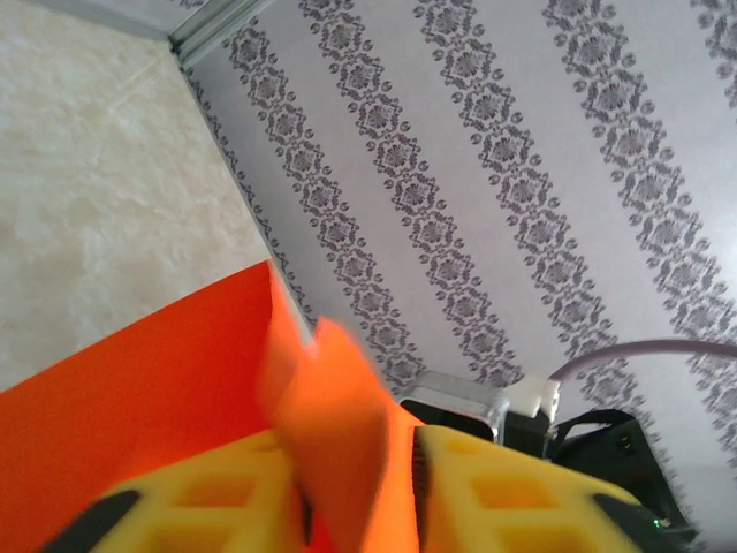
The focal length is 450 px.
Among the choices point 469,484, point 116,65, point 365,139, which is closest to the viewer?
point 469,484

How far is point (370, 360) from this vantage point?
72.8 cm

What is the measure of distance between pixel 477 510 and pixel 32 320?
37.4 centimetres

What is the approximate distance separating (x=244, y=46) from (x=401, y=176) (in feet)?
1.01

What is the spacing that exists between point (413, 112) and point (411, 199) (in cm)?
11.9

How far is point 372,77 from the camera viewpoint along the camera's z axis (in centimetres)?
62.5

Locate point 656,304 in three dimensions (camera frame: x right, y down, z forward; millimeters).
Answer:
(380, 31, 576)

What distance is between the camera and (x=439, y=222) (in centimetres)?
64.3

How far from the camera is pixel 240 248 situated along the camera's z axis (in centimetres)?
58.8

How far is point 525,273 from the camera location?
620 millimetres

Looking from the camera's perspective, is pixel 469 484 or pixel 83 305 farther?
pixel 83 305

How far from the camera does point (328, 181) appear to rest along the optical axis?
68.0cm

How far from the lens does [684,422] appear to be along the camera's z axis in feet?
1.97

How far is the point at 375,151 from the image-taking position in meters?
0.65

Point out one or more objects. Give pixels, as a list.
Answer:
- paper [150, 380]

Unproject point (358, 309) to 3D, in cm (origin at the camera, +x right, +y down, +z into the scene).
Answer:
(-0.3, 4.5, 71.2)

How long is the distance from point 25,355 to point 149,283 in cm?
13.3

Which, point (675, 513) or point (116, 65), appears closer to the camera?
point (675, 513)
